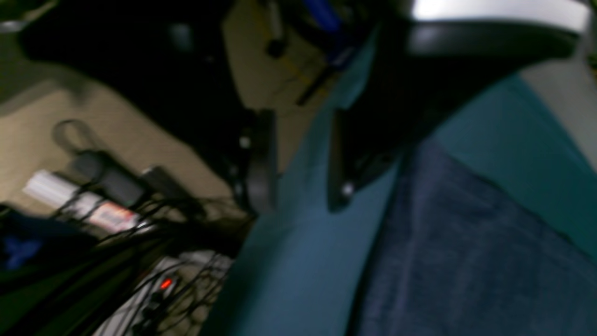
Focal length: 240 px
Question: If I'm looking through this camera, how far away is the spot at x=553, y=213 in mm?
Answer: 316

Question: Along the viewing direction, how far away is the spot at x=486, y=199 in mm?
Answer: 268

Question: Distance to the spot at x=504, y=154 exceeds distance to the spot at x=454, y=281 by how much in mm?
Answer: 62

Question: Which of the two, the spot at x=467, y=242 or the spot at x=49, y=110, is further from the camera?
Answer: spot at x=49, y=110

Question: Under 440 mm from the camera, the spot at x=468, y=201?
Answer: Yep

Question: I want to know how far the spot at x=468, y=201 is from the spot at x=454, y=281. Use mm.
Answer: 80

